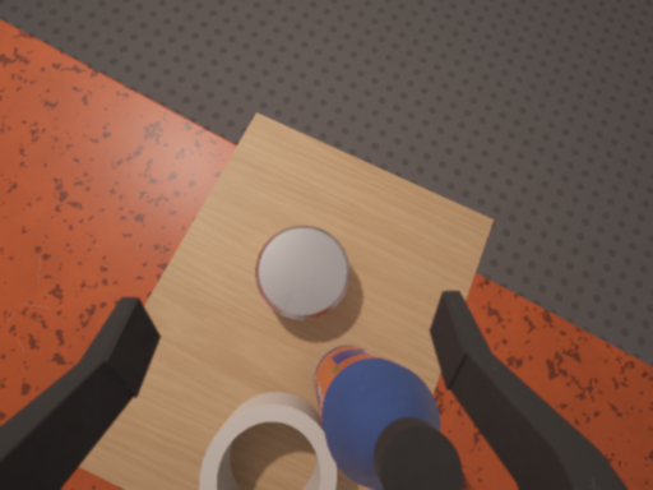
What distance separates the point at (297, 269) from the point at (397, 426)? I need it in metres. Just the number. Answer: 0.18
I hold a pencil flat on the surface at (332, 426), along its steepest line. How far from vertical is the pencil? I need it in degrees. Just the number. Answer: 25
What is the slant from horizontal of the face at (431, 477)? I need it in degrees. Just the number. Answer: 0
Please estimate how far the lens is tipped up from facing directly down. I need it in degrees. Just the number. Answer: 13
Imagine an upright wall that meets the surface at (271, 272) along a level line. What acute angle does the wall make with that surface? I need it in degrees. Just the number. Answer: 90
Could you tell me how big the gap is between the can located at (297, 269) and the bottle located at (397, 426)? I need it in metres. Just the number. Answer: 0.03
